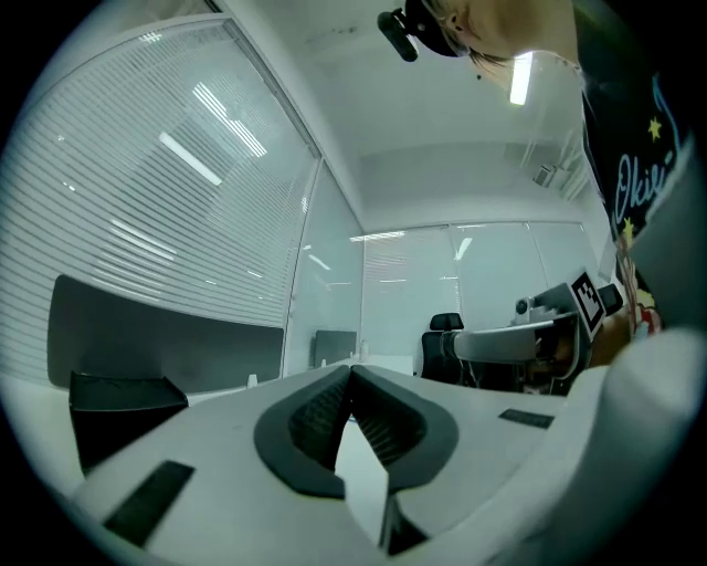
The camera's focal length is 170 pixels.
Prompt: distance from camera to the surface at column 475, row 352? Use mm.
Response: approximately 107 millimeters

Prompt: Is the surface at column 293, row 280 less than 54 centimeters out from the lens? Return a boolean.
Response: false

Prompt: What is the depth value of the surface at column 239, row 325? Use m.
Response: approximately 0.509 meters

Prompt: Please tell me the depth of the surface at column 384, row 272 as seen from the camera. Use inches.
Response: approximately 80.1 inches

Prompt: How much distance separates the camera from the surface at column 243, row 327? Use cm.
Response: approximately 52.6 centimeters

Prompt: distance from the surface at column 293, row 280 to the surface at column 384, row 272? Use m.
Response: approximately 1.377 meters

